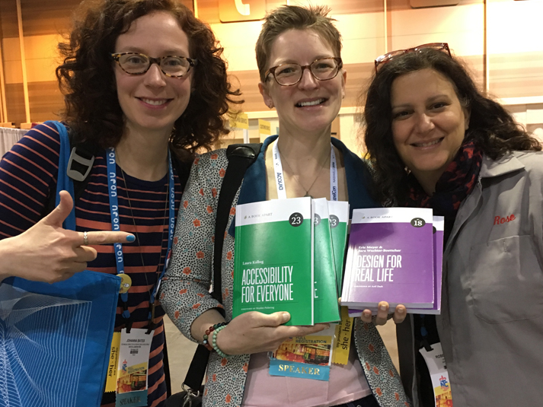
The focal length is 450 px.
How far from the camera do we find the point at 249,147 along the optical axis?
1.65m

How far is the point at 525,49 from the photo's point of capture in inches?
292

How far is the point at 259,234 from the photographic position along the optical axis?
1313 mm

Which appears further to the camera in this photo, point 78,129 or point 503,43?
point 503,43

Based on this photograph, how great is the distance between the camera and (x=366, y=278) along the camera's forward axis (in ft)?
4.18

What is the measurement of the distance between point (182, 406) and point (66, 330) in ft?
1.46

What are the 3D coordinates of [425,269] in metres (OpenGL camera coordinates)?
(0.44, -0.19, -1.26)

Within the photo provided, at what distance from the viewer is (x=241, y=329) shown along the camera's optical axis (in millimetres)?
1261

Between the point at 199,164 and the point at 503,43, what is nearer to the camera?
the point at 199,164

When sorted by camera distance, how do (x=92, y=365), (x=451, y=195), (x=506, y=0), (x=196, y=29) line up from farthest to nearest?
(x=506, y=0) → (x=196, y=29) → (x=451, y=195) → (x=92, y=365)

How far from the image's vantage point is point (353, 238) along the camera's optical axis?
4.48 feet

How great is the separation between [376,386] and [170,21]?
1419 mm

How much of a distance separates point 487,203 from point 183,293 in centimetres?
103

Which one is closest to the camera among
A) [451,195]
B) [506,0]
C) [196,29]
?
[451,195]

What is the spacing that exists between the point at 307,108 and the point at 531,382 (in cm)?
112

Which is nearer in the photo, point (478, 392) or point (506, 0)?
point (478, 392)

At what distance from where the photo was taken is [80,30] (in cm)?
171

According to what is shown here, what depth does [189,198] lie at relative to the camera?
158 cm

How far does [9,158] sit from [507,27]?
818 cm

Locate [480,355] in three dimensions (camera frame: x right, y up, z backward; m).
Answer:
(0.65, -0.47, -1.37)

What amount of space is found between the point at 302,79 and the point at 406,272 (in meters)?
0.72

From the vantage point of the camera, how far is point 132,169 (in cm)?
168

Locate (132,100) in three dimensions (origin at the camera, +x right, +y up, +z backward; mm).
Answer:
(-494, 369, -1642)
